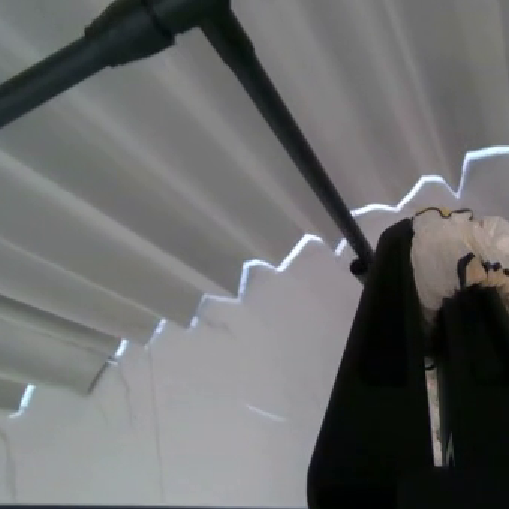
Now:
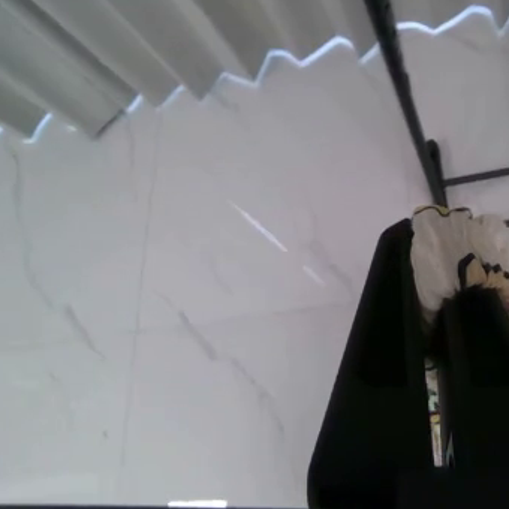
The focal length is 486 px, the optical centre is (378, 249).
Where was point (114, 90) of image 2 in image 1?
[99, 343]
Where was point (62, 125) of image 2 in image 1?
[49, 391]
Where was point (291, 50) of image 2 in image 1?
[264, 259]
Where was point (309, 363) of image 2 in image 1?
out of view
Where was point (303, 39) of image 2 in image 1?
[273, 246]
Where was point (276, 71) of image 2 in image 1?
[255, 280]
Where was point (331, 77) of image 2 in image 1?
[310, 273]
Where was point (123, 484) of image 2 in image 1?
out of view
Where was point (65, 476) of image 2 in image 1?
out of view
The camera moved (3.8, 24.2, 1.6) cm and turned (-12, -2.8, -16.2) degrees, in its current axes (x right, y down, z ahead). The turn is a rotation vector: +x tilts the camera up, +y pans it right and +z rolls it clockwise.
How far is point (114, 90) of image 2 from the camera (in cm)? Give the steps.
Same point in image 1: (99, 343)
Lens distortion: too large to triangulate
Depth: about 152.9 cm
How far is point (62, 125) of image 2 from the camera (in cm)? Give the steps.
Same point in image 1: (49, 391)
Lens distortion: too large to triangulate
Depth: about 165.4 cm
